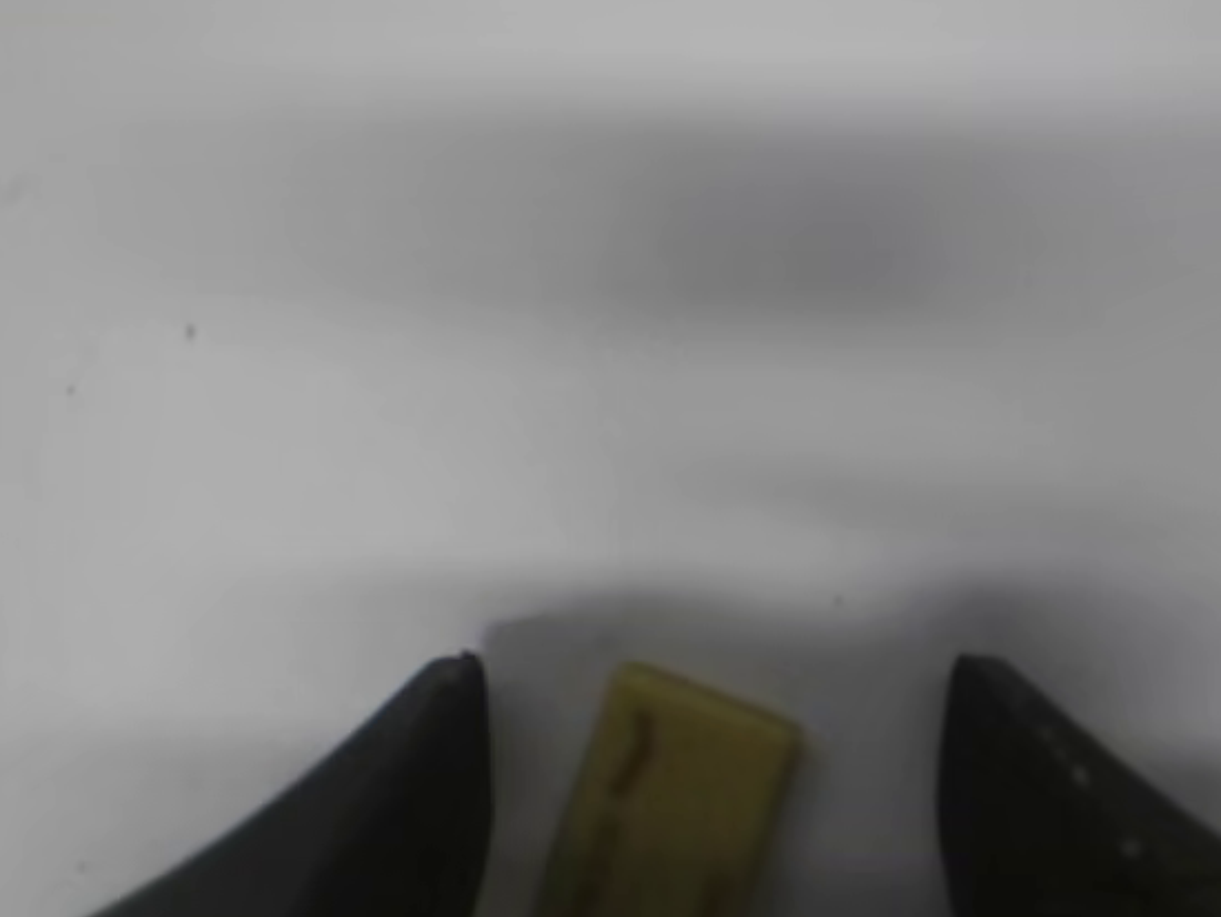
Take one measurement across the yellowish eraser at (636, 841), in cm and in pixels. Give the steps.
True span ≈ 2.2 cm
Endpoints: (563, 816), (757, 884)
Span in the image = √((757 − 563)² + (884 − 816)²) = 206 px
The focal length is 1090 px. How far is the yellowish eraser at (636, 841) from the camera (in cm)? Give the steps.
Distance = focal length × true span ÷ span in the image = 1090 × 2.2 ÷ 206 = 11.6 cm
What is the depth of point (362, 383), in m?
0.132
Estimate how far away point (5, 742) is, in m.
0.132
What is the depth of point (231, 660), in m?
0.131
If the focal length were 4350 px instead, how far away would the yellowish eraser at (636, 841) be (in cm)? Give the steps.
Distance = focal length × true span ÷ span in the image = 4350 × 2.2 ÷ 206 = 46.5 cm
